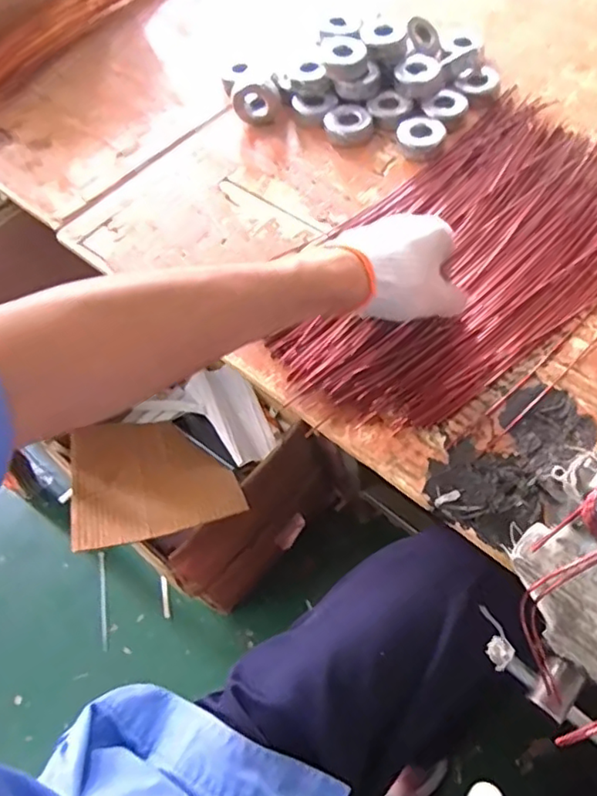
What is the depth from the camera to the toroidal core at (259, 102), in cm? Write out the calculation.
Opposite edges: (231, 104), (282, 104)
Physical span parallel to the image plane ≈ 5.9 cm
Apparent span = 282 - 231 = 51 px
Focal length ≈ 610 px
Depth = focal length * physical span / apparent span = 610 * 5.9 / 51 = 70.6 cm
